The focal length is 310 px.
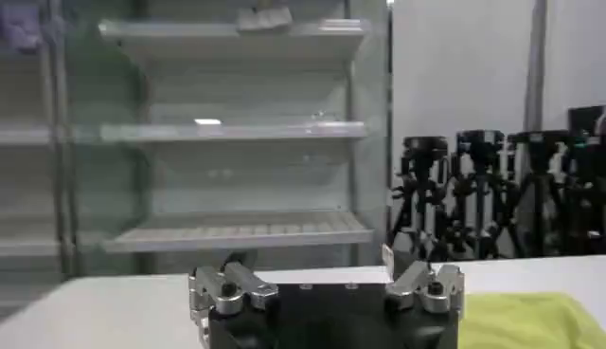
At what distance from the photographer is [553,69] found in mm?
1723

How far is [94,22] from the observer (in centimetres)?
102.6

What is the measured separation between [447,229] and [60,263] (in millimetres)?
1245

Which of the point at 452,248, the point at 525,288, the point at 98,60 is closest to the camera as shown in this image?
the point at 525,288

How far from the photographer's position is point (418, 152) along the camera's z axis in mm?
1233

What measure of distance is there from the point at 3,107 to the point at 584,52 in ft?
9.41

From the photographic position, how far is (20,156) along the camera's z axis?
4.250 ft

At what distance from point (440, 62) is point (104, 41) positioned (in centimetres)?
155.4

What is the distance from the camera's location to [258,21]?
40.38 inches

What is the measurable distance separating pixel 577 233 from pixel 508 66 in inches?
38.54

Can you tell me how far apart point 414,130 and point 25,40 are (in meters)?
1.63

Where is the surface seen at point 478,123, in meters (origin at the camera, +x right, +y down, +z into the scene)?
(0.967, -0.303, 1.720)

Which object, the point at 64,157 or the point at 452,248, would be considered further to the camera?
the point at 452,248

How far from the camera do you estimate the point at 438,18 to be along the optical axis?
1649 mm

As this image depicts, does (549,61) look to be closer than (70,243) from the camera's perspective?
No

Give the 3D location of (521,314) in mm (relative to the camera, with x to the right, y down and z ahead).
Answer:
(254, 158, 362)

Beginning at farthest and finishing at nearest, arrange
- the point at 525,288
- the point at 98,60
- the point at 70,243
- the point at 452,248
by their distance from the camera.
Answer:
1. the point at 452,248
2. the point at 98,60
3. the point at 70,243
4. the point at 525,288

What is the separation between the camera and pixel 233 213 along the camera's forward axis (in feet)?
4.45

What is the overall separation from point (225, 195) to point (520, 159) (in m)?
1.37

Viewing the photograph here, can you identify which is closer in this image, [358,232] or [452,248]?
[358,232]

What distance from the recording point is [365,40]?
1.13 metres

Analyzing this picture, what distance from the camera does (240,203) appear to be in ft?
4.63

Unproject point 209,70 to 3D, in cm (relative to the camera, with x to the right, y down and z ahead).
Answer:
(-41.9, -47.9, 138.7)
